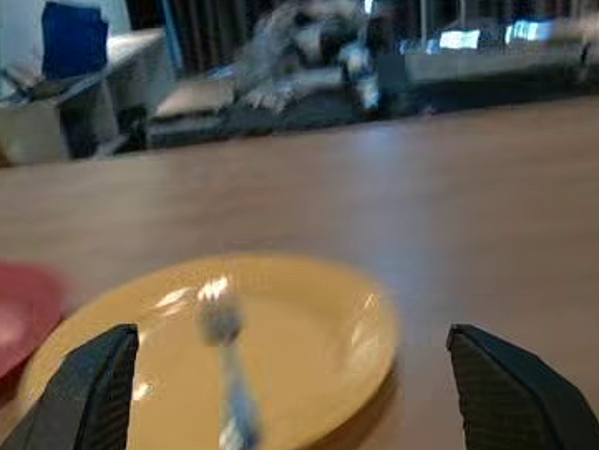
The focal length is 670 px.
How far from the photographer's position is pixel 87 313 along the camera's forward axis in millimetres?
393

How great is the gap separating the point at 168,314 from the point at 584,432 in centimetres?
33.4

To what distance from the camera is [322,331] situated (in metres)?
0.355

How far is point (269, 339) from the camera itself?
1.169 feet

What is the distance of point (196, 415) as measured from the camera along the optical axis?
303 millimetres

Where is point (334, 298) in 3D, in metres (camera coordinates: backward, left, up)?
(-0.381, -0.018, -0.041)

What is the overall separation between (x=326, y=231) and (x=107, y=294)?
6.82 inches

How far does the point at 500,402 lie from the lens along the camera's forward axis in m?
0.093

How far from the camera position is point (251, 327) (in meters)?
0.369

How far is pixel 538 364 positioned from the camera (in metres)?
0.094

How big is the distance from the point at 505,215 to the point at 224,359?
24.3 centimetres

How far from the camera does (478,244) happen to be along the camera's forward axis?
1.487ft

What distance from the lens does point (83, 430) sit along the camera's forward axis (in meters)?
0.076

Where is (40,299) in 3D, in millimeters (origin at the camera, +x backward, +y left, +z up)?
(-434, 174, -50)

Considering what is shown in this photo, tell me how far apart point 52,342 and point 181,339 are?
2.94 inches

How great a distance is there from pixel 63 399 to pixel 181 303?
1.077 ft

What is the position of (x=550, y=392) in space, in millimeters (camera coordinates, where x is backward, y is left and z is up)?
(-87, -31, -21)
